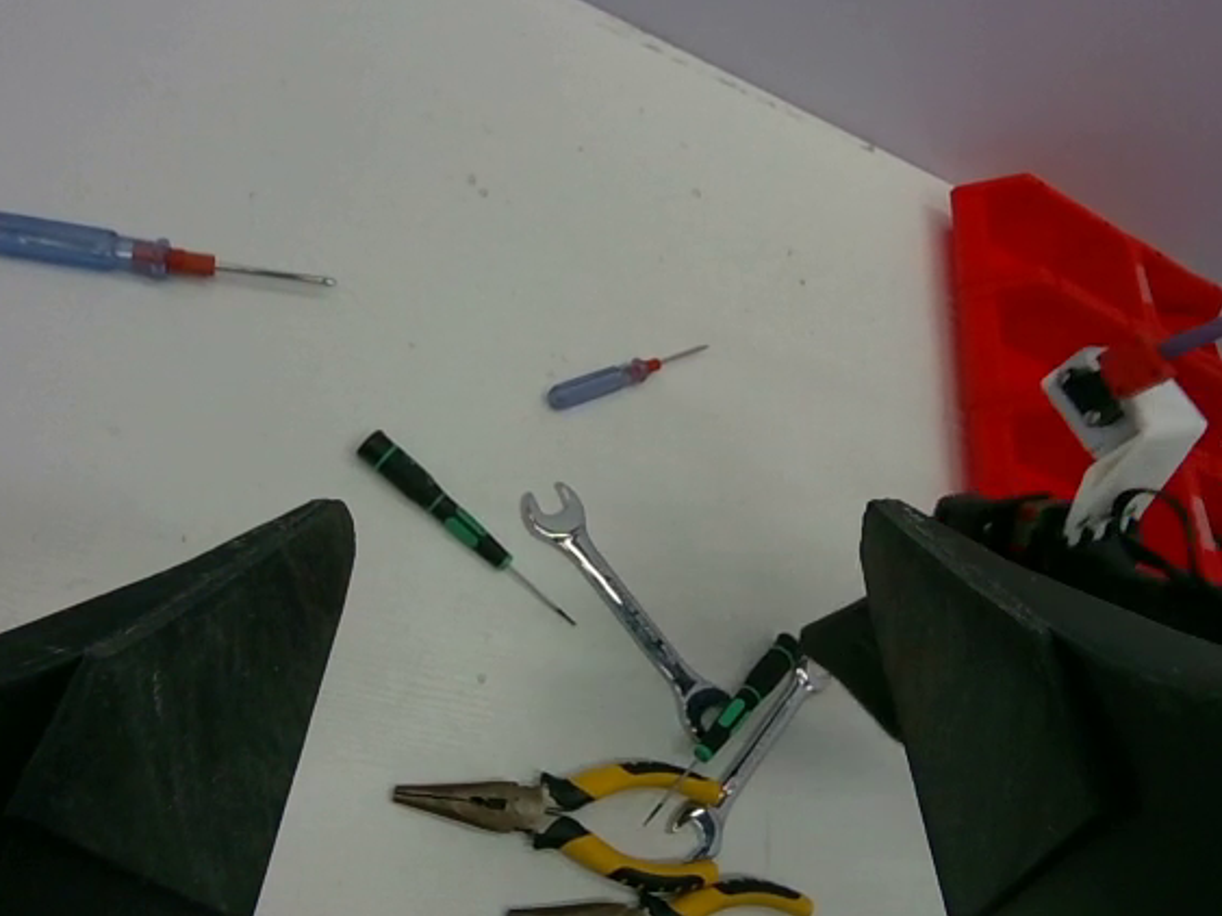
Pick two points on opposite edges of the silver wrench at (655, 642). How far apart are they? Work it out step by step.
True span: about 14.0 cm
Endpoints: (553, 513), (711, 712)
Span in pixels = sqrt((711 - 553)^2 + (712 - 513)^2) = 254 px
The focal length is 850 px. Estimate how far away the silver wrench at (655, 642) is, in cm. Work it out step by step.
Depth = focal length * true span / span in pixels = 850 * 14.0 / 254 = 46.9 cm
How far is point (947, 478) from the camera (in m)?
0.646
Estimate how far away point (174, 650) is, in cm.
9.4
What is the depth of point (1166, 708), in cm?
6.4
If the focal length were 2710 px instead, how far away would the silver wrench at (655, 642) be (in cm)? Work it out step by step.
Depth = focal length * true span / span in pixels = 2710 * 14.0 / 254 = 149.4 cm
